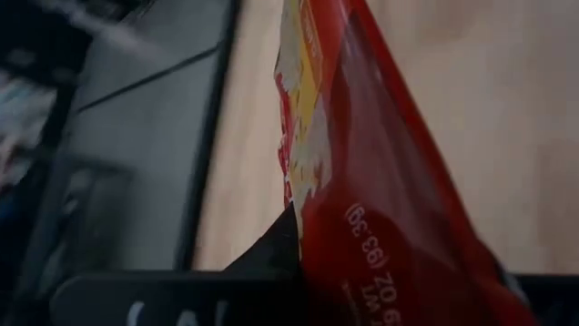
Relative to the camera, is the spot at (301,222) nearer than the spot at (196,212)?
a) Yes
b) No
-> a) Yes
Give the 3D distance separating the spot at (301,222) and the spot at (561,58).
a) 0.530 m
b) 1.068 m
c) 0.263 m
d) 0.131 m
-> c) 0.263 m
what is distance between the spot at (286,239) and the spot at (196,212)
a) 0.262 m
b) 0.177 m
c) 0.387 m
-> c) 0.387 m
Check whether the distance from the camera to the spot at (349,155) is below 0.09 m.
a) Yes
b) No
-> a) Yes
